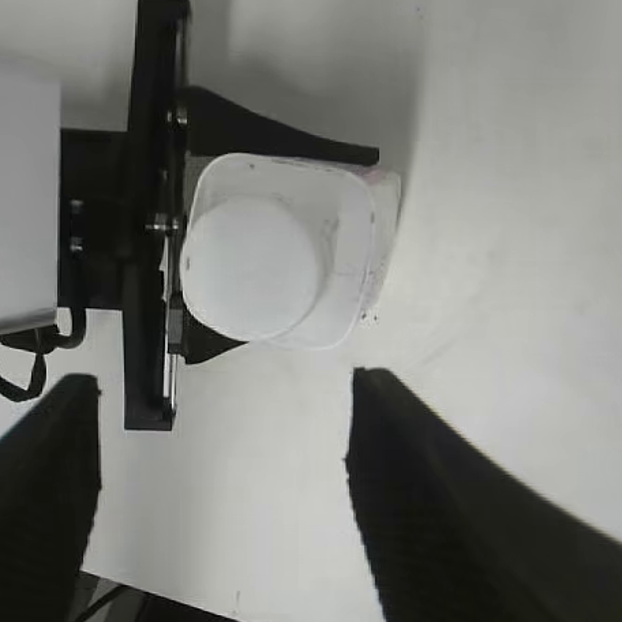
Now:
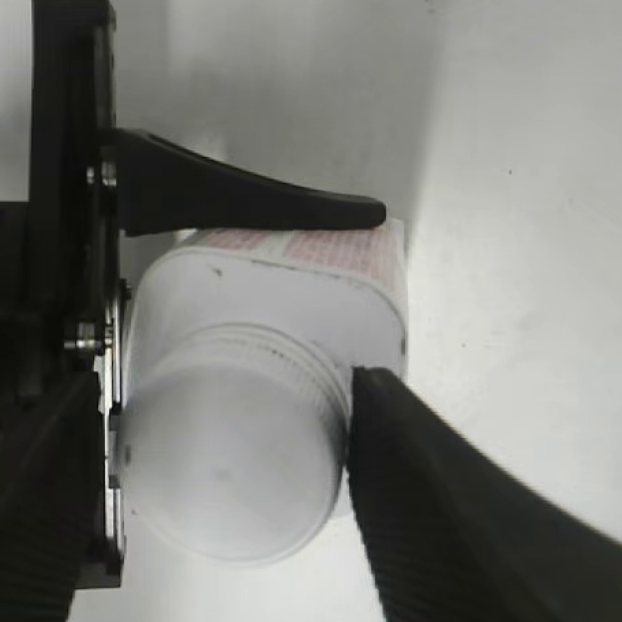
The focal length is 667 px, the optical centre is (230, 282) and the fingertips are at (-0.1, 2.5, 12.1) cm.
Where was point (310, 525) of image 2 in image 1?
[299, 310]
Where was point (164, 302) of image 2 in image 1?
[215, 186]
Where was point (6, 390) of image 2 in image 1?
[108, 251]
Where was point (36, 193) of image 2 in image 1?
[132, 126]
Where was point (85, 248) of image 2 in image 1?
[162, 172]
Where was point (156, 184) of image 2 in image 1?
[214, 119]
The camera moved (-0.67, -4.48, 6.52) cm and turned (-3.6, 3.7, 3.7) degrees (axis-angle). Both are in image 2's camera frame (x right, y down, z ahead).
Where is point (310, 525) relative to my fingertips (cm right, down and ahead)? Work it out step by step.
In image 1: (299, 310)
Lens distortion: small
Corrected for the turn = (299, 310) rotated by (3.6, -3.7, -3.7) degrees = (256, 265)
Shift in y = 265 - 525 = -260 px
Pixels from centre = 265 - 282 = -17 px
Depth = (focal length × move down - pixels from centre × move ahead) / shift = (667 × (-4.48) - (-17) × 6.52) / (-260) = (-2988.16 - (-110.84)) / (-260) = -2877.32 / (-260) = 11.1 cm
Right of the camera = (x - centre x) × depth / focal length = (310 - 230) × 11.1 / 667 = 1.3 cm
Down from the camera = (y - centre y) × depth / focal length = (525 - 282) × 11.1 / 667 = 4.0 cm
From the fingertips = (right, down, depth) - fingertips = (1.3, 4.0, 11.1) - (-0.1, 2.5, 12.1) = (1.4, 1.5, -1.0) cm
Between the fingers? yes
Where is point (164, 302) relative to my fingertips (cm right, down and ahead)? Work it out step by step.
In image 1: (215, 186)
Lens distortion: small
Corrected for the turn = (215, 186) rotated by (3.6, -3.7, -3.7) degrees = (164, 145)
Shift in y = 145 - 302 = -157 px
Pixels from centre = 145 - 282 = -137 px
Depth = (focal length × move down - pixels from centre × move ahead) / shift = (667 × (-4.48) - (-137) × 6.52) / (-157) = (-2988.16 - (-893.24)) / (-157) = -2094.92 / (-157) = 13.3 cm
Right of the camera = (x - centre x) × depth / focal length = (164 - 230) × 13.3 / 667 = -1.3 cm
Down from the camera = (y - centre y) × depth / focal length = (302 - 282) × 13.3 / 667 = 0.4 cm
From the fingertips = (right, down, depth) - fingertips = (-1.3, 0.4, 13.3) - (-0.1, 2.5, 12.1) = (-1.2, -2.1, 1.2) cm
Between the fingers? no
